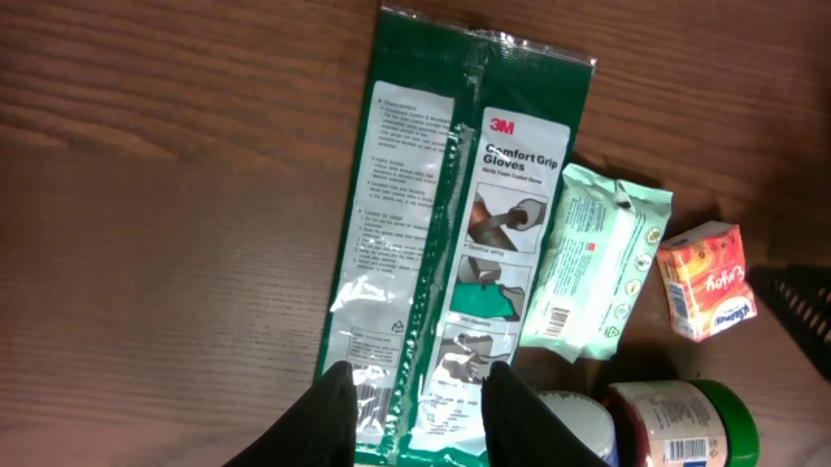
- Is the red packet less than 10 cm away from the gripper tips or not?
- No
